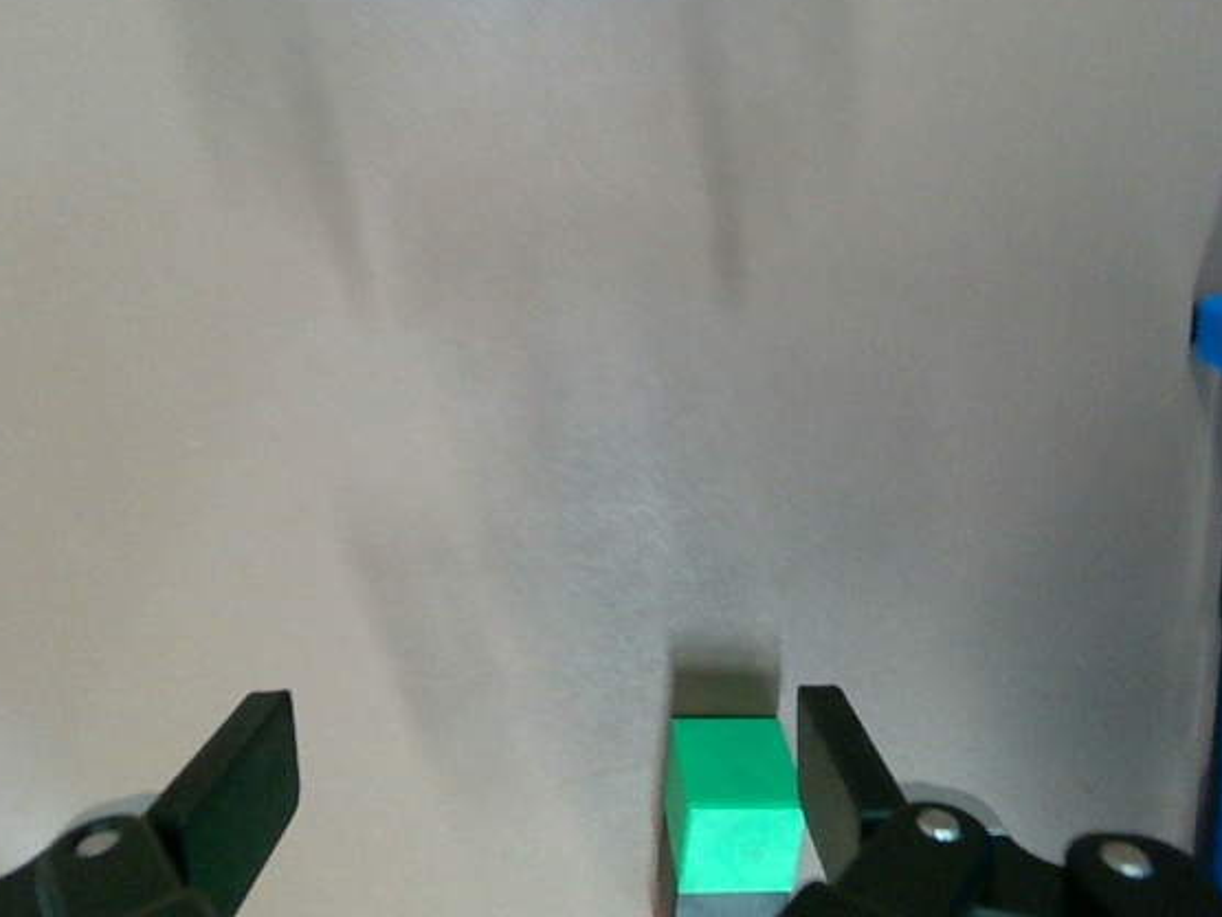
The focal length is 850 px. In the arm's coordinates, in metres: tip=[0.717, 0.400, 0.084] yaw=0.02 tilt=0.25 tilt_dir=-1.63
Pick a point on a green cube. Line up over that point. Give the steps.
Green cube: pixel (732, 779)
Where the gripper would land: (567, 503)
Error right in the picture ≈ 0.046 m
Error up in the picture ≈ -0.072 m
Picture right, in the arm's axes = (cos(yaw), sin(yaw)) = (cos(0.02), sin(0.02)) = (1.000, 0.020)
Picture up, in the arm's axes = (-sin(yaw), cos(yaw)) = (-0.020, 1.000)
Move = error right × picture right + error up × picture up = 0.046 × (1.000, 0.020) + (-0.072) × (-0.020, 1.000) = (0.047, -0.071) m
Goal = tip + move = (0.717, 0.400) + (0.047, -0.071) = (0.764, 0.329) m
Distance to move = √(0.047² + (-0.071)²) = 0.085 m
Lined up already (within 0.02 m)? 0.085 ≥ 0.02, so no
